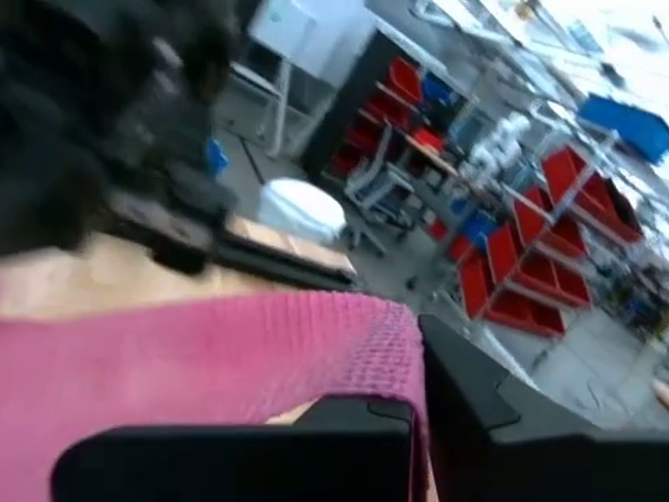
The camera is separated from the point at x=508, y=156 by 3.1 m.
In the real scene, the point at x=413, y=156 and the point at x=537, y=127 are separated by 1.2 m, point to point.
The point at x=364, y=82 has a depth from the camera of 4.0 m.
